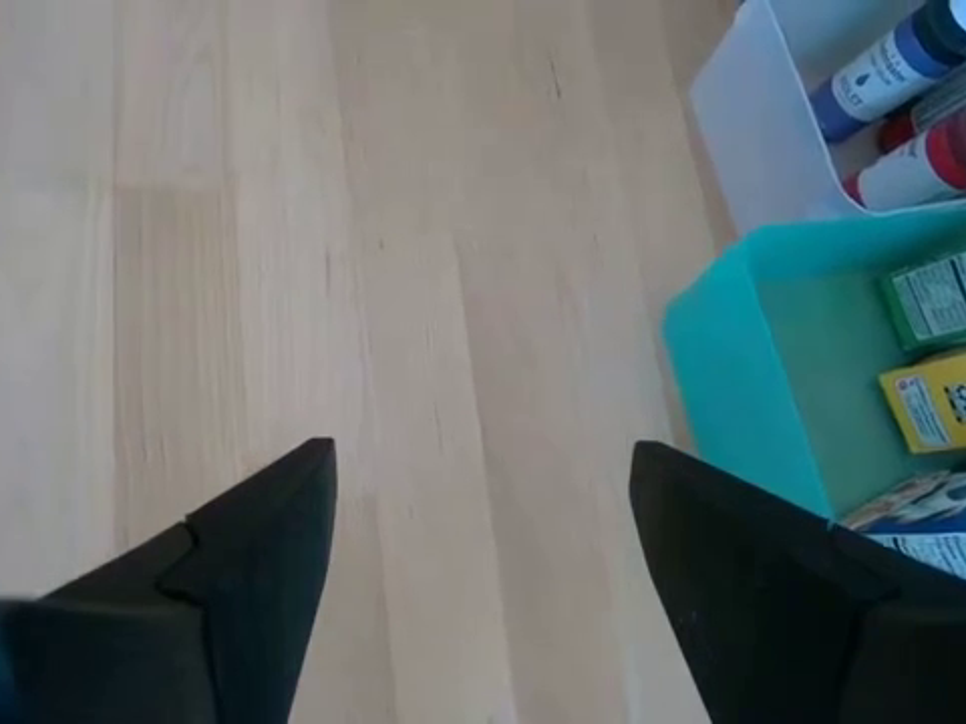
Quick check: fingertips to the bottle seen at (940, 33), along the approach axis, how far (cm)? 24.6
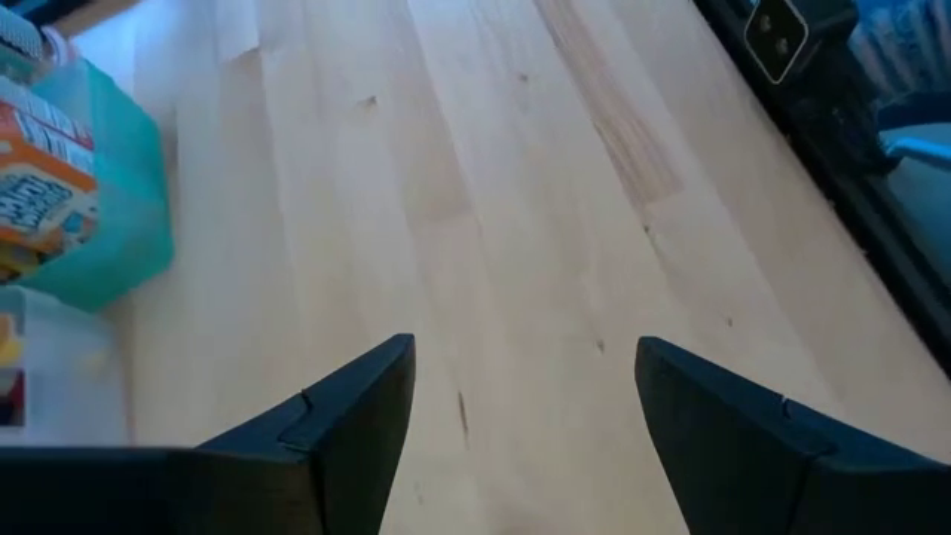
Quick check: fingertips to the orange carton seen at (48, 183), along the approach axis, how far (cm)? 22.9
